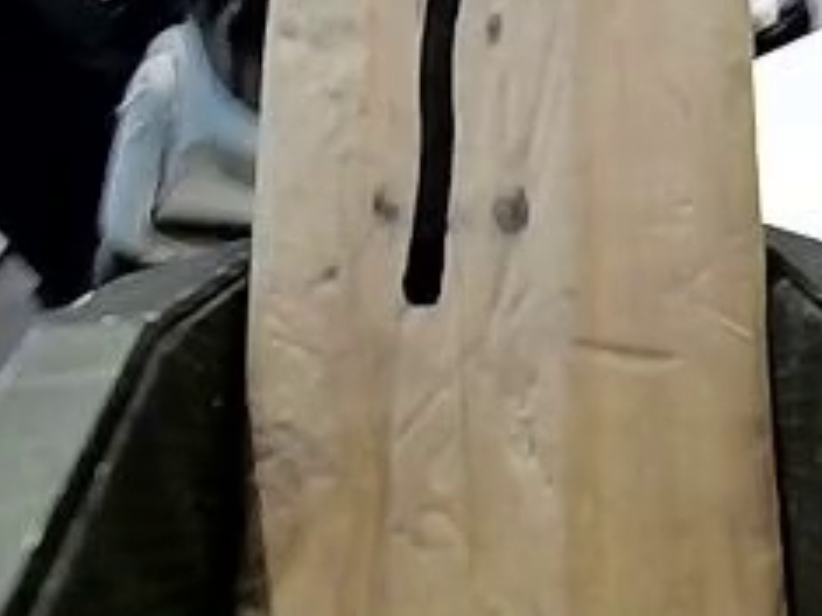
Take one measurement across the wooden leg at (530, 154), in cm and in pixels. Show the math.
Real size ≈ 3.5 cm
Edges: (264, 154), (750, 154)
Size in pixels = 750 - 264 = 486 px
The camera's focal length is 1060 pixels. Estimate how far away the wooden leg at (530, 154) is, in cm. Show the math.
Depth = focal length · real size / size in pixels = 1060 · 3.5 / 486 = 7.6 cm
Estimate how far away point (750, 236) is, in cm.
7.5
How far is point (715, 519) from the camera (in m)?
0.073
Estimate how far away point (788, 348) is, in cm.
7.2
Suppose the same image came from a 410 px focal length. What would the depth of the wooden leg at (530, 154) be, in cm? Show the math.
Depth = focal length · real size / size in pixels = 410 · 3.5 / 486 = 3.0 cm
